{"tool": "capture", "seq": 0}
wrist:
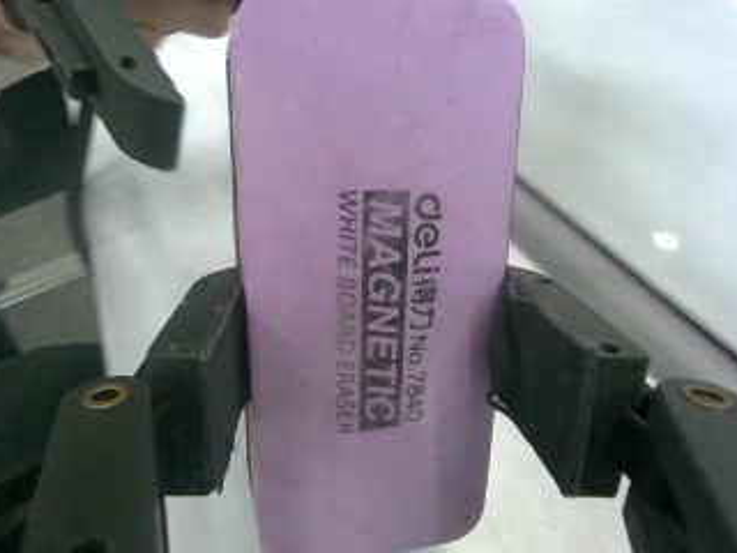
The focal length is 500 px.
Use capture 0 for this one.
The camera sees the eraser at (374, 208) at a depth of 92mm.
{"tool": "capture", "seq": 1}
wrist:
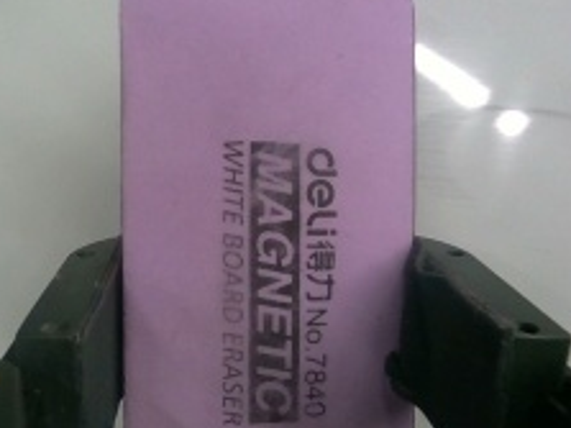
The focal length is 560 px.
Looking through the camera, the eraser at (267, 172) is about 96mm away.
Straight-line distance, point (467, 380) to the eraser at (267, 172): 45mm.
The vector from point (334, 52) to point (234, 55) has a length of 17mm.
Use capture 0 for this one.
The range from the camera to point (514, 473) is 169mm.
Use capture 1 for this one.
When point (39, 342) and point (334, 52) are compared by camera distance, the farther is point (334, 52).
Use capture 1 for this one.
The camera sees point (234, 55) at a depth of 95mm.
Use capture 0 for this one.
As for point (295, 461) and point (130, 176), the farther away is point (130, 176).
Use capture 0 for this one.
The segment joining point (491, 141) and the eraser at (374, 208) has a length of 25mm.
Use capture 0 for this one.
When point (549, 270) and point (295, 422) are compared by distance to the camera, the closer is point (295, 422).
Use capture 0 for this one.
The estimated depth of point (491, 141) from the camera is 94mm.
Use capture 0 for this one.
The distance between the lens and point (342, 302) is 93mm.
